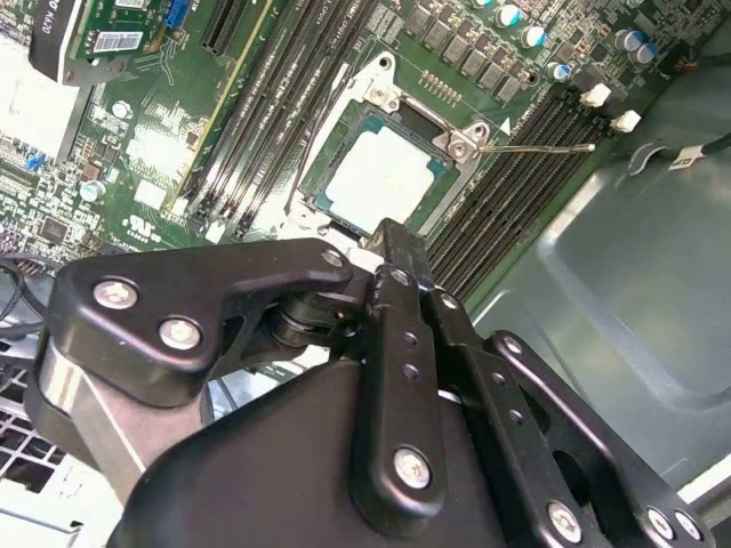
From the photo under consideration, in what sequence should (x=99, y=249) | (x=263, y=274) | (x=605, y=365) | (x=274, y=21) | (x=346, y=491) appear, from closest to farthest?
(x=346, y=491)
(x=263, y=274)
(x=605, y=365)
(x=274, y=21)
(x=99, y=249)

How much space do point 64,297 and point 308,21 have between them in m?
0.17

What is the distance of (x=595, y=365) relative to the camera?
0.582 feet

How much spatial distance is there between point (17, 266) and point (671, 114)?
33.4cm

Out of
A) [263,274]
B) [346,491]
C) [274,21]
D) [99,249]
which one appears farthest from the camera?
[99,249]

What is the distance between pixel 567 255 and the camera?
0.745 ft

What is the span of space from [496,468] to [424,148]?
0.17m

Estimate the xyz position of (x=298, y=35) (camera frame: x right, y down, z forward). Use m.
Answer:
(-0.029, -0.104, 0.198)

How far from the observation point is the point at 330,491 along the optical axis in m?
0.06

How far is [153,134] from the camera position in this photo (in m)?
0.22

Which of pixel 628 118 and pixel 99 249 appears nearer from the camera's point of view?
pixel 628 118

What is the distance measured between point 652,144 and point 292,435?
218 mm

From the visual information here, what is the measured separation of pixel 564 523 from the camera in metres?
0.07

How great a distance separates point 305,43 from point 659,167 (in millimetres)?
168

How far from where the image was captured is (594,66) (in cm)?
20.9

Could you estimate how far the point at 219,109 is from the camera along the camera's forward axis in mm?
182

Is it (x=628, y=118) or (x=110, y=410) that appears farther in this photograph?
(x=628, y=118)

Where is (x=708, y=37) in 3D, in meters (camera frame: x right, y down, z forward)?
(0.158, -0.108, 0.205)

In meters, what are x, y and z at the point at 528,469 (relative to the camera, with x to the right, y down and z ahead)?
(0.026, 0.032, 0.072)

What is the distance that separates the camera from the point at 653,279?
17.5cm

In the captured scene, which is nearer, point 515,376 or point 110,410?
point 110,410

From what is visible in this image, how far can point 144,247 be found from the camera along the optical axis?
244 mm

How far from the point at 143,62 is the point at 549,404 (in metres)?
0.21
